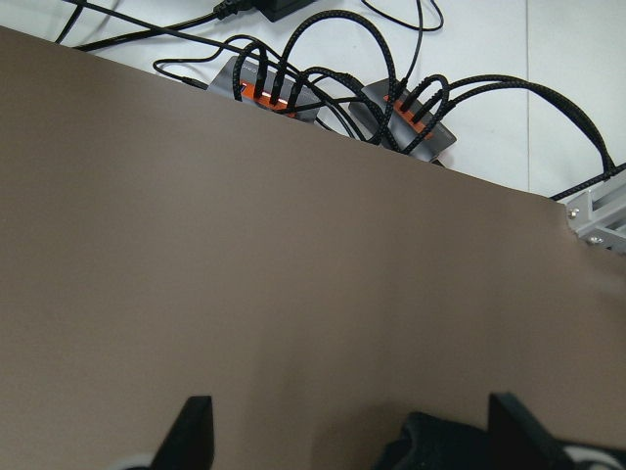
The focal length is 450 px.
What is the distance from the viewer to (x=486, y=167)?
480 millimetres

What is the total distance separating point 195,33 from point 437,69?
26.7cm

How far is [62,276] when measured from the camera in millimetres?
262

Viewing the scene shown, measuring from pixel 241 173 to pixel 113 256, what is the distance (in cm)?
9.8

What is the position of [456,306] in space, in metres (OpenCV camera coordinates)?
(0.097, 0.047, 0.308)

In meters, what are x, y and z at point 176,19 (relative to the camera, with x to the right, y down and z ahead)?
(-0.135, -0.216, 0.449)

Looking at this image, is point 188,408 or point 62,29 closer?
point 188,408

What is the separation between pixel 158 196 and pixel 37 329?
10.4 cm

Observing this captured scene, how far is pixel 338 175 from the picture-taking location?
32.9cm

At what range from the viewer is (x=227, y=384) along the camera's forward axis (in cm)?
25.5

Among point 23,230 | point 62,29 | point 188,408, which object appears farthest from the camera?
point 62,29

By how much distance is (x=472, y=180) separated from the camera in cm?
35.5

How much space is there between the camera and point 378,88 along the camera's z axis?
1.471ft

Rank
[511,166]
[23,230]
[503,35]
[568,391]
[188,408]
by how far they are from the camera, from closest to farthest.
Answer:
1. [188,408]
2. [23,230]
3. [568,391]
4. [511,166]
5. [503,35]

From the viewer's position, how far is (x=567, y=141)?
52.5cm

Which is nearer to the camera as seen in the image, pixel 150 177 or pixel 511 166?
pixel 150 177

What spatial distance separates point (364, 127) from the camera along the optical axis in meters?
0.437

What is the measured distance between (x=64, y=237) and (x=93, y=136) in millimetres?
76

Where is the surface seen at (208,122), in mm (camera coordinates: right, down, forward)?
(-76, -83, 329)

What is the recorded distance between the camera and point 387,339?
0.288 meters

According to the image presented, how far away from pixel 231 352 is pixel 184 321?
0.107ft

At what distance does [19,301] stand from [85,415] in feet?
0.247

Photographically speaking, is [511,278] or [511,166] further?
[511,166]
